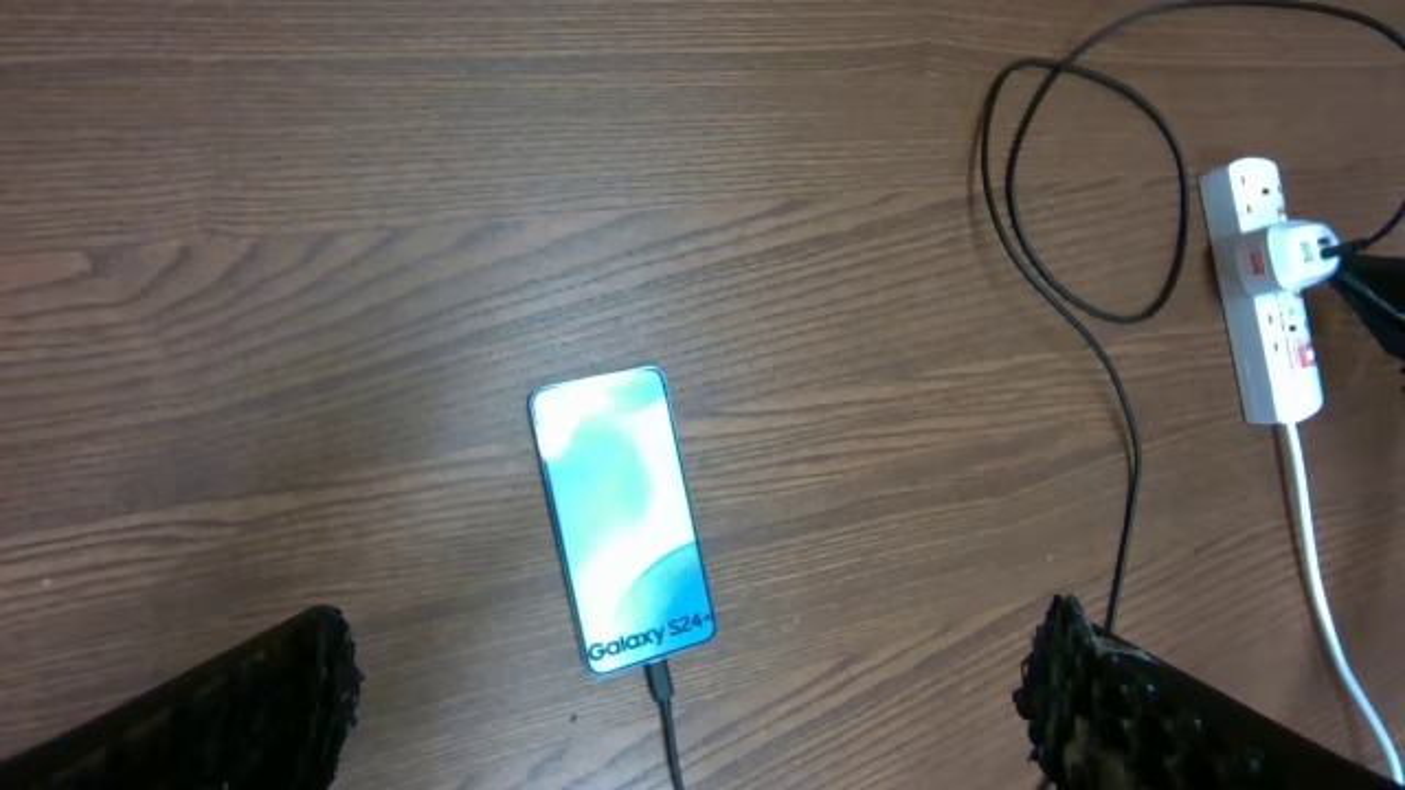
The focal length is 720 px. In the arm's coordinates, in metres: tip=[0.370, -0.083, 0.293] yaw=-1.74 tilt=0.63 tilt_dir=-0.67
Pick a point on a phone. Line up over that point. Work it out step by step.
Phone: pixel (602, 415)
Spot straight below the gripper: (511, 504)
Error right in the image ≈ 0.046 m
Error up in the image ≈ 0.048 m
Image right, in the arm's axes = (cos(yaw), sin(yaw)) = (cos(-1.74), sin(-1.74)) = (-0.168, -0.986)
Image up, in the arm's axes = (-sin(yaw), cos(yaw)) = (0.986, -0.168)
Move = error right · image right + error up · image up = 0.046 · (-0.168, -0.986) + 0.048 · (0.986, -0.168) = (0.040, -0.053) m
Target = tip + move = (0.370, -0.083) + (0.040, -0.053) = (0.410, -0.136) m
Distance to move = √(0.040² + (-0.053)²) = 0.066 m
Lined up to begin with (within 0.02 m)? 0.066 ≥ 0.02, so no
